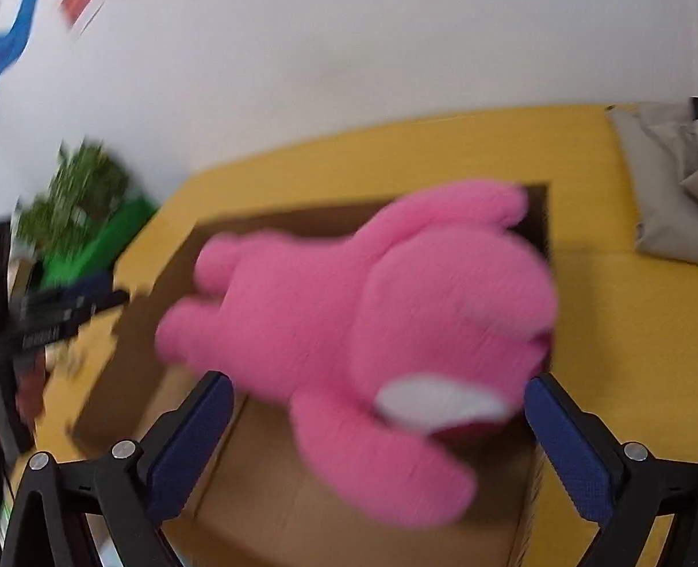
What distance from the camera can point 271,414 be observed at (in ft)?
1.000

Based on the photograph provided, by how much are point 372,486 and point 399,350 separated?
0.241 ft

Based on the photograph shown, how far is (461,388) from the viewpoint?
0.163m

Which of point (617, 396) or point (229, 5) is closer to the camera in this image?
point (617, 396)

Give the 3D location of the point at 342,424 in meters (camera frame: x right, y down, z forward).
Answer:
(-0.005, 0.080, 0.191)

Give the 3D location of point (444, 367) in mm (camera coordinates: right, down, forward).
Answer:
(46, 42, 166)

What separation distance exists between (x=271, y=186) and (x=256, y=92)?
0.251 meters

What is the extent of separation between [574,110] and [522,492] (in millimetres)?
593

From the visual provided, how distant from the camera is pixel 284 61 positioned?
0.616 m

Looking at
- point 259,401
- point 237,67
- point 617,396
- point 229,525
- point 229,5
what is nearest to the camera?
point 617,396

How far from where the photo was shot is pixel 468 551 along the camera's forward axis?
0.562 feet

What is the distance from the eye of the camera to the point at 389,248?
0.786 feet

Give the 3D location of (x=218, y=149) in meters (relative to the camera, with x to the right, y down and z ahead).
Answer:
(-0.360, -0.357, 0.863)

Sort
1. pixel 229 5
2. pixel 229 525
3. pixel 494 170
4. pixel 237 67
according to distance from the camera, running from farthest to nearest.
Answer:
1. pixel 237 67
2. pixel 229 5
3. pixel 494 170
4. pixel 229 525

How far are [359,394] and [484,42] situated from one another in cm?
59.1

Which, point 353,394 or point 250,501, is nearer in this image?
point 353,394

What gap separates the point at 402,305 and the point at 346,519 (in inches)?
6.62

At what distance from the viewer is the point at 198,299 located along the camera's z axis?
457mm

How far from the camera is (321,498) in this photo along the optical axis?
0.773 feet

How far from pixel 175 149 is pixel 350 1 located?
2.220ft

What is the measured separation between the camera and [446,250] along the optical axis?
0.189 metres

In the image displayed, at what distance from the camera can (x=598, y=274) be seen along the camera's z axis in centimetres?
26.9

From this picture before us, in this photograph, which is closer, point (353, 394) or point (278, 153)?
point (353, 394)
